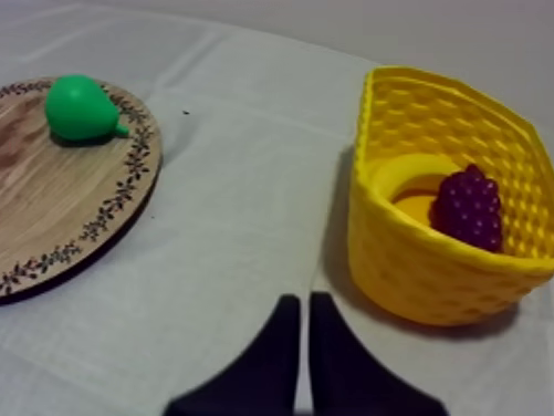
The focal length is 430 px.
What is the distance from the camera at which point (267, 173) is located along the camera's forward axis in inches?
15.58

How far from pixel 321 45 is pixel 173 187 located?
1.170 ft

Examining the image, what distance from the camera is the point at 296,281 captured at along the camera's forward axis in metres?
0.318

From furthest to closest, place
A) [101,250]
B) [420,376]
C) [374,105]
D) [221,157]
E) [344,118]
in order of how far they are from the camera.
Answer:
[344,118] > [221,157] > [374,105] > [101,250] > [420,376]

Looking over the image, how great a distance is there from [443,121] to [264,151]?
0.179 m

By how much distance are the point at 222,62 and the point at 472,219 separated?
0.363 m

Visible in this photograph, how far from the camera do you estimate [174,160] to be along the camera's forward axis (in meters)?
0.388

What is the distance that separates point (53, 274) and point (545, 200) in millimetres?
385

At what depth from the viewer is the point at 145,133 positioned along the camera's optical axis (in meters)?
0.393

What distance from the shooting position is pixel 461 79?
22.50 inches

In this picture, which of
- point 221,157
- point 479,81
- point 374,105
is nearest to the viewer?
point 374,105

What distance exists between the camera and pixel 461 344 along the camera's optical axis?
0.295m

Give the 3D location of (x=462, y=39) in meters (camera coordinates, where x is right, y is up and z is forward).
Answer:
(0.259, 0.243, 0.537)

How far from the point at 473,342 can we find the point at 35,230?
1.168 feet

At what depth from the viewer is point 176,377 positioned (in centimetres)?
25.2

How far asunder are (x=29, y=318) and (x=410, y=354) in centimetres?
27.2

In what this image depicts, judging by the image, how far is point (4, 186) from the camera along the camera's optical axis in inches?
13.20

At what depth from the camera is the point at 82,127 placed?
1.206 ft

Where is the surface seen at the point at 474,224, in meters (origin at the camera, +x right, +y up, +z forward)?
(0.161, -0.013, 0.325)

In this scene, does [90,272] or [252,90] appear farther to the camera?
[252,90]

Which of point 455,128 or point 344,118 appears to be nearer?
point 455,128

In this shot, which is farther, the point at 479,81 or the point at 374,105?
the point at 479,81

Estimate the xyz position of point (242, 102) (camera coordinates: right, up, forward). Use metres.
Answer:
(-0.039, 0.117, 0.470)
